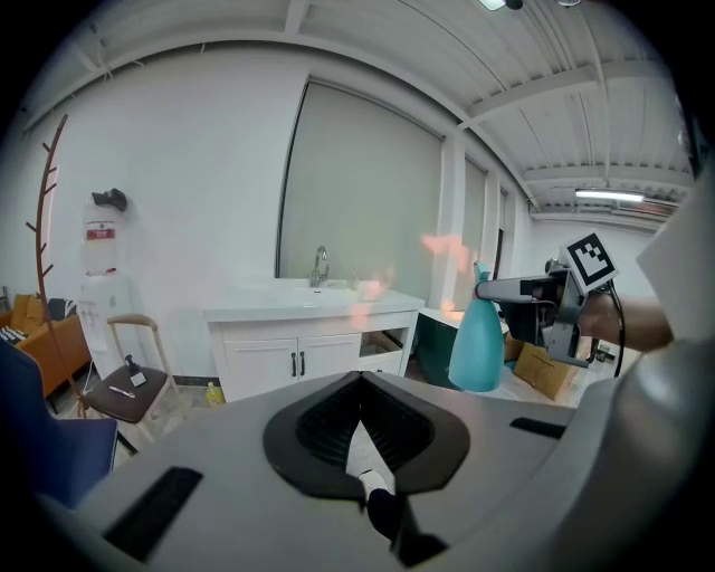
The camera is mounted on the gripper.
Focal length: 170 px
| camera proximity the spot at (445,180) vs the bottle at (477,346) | The bottle at (477,346). |
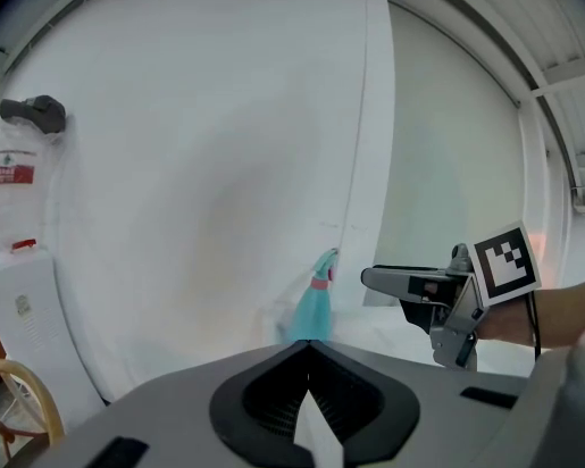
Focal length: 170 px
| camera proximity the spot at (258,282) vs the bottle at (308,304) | The bottle at (308,304). |
